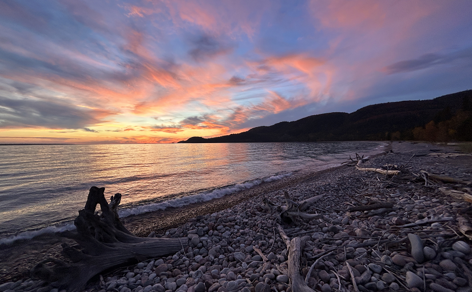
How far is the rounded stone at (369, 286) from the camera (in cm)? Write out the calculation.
Edges: (362, 285), (377, 289)
Actual size ≈ 23.5 cm
Size in pixels = √((377 - 362)² + (289 - 285)²) = 16 px
Focal length ≈ 180 px
Distance from the camera = focal length × actual size / size in pixels = 180 × 23.5 / 16 = 264.4 cm
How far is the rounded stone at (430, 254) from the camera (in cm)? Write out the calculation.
Edges: (428, 246), (428, 260)
Actual size ≈ 23.5 cm
Size in pixels = 260 - 246 = 14 px
Distance from the camera = focal length × actual size / size in pixels = 180 × 23.5 / 14 = 302.1 cm
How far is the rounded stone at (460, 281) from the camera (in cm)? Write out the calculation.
Edges: (453, 279), (466, 284)
Actual size ≈ 19.5 cm
Size in pixels = √((466 - 453)² + (284 - 279)²) = 14 px
Distance from the camera = focal length × actual size / size in pixels = 180 × 19.5 / 14 = 250.7 cm
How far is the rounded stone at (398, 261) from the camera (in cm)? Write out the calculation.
Edges: (394, 255), (404, 265)
Actual size ≈ 25.4 cm
Size in pixels = √((404 - 394)² + (265 - 255)²) = 14 px
Distance from the camera = focal length × actual size / size in pixels = 180 × 25.4 / 14 = 326.6 cm
